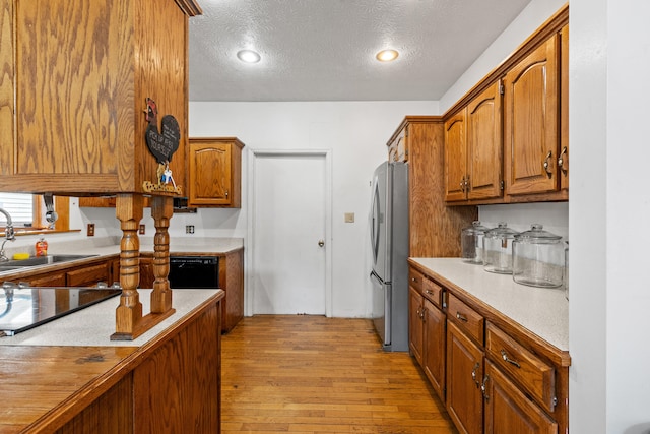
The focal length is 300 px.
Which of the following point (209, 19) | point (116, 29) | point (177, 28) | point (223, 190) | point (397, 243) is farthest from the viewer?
point (223, 190)

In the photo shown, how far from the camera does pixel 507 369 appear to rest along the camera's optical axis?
1.17m

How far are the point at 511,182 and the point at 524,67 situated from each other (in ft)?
1.91

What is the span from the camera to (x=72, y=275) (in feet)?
7.64

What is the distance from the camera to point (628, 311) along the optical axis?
0.79 m

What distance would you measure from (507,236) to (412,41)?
64.5 inches

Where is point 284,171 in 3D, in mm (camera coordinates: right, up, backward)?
(-493, 562, -3650)

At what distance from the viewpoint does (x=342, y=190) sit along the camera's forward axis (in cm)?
357

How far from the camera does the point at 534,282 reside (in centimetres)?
168

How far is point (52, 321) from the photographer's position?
104cm

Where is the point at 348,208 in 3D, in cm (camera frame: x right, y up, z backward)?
(29, 10, -357)

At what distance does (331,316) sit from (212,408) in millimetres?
2278

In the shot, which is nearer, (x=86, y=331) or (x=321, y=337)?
(x=86, y=331)

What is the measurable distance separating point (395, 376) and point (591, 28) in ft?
7.53

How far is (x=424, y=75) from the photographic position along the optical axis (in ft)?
9.58

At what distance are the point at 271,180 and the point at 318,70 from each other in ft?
4.56

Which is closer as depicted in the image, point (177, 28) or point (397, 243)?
point (177, 28)

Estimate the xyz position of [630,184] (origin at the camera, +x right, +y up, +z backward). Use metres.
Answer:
(0.81, 0.09, -0.79)

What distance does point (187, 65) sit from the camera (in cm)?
123

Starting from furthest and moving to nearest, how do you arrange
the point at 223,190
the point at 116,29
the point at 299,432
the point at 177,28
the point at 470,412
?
1. the point at 223,190
2. the point at 299,432
3. the point at 470,412
4. the point at 177,28
5. the point at 116,29

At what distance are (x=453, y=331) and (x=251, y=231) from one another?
99.7 inches

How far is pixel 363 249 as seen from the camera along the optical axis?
3.57 metres
